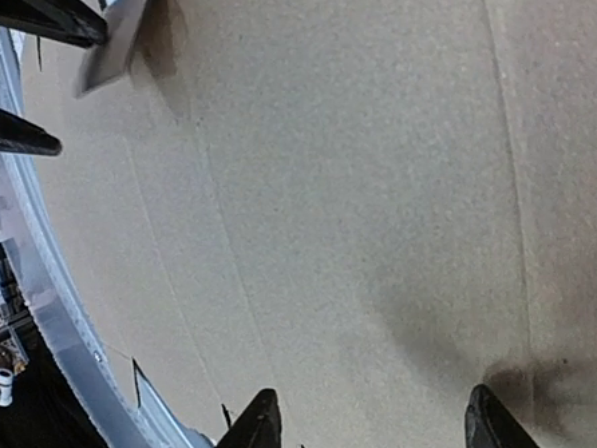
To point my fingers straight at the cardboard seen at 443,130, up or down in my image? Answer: Up.
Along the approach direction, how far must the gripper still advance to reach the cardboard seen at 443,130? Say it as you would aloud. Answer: Two centimetres.
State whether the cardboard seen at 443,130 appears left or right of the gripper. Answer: Right.
